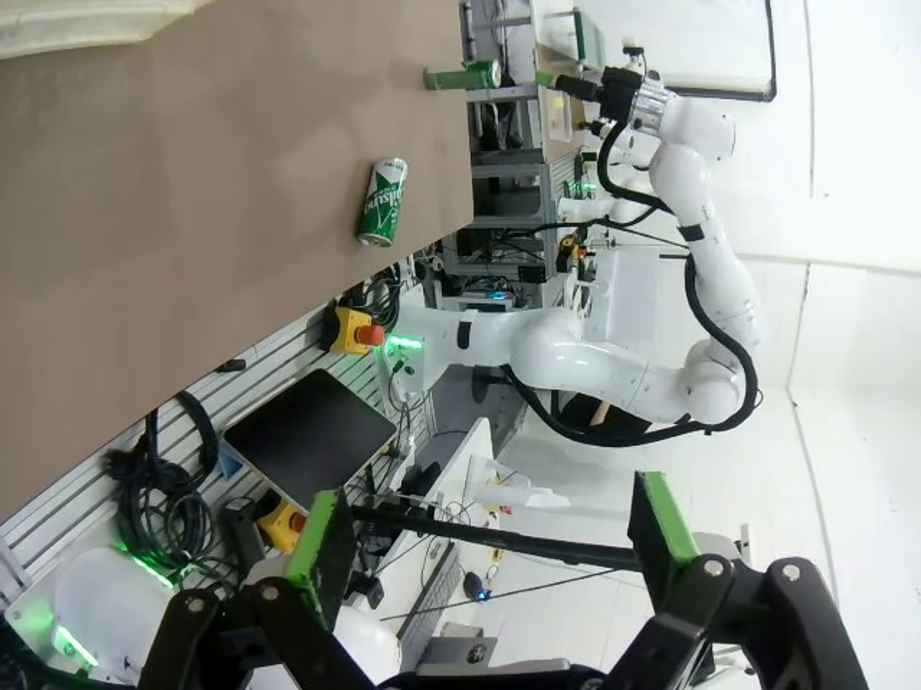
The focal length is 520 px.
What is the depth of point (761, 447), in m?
3.70
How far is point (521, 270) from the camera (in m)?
3.06
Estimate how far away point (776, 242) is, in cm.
391.3
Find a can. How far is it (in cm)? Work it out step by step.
Position in the image: (379, 222)
Edges: (365, 197), (400, 206)
Apparent size = √((400 - 365)² + (206 - 197)²) = 36 px
True size ≈ 5.3 cm
Distance from the camera = focal length · true size / apparent size = 520 · 5.3 / 36 = 76.6 cm
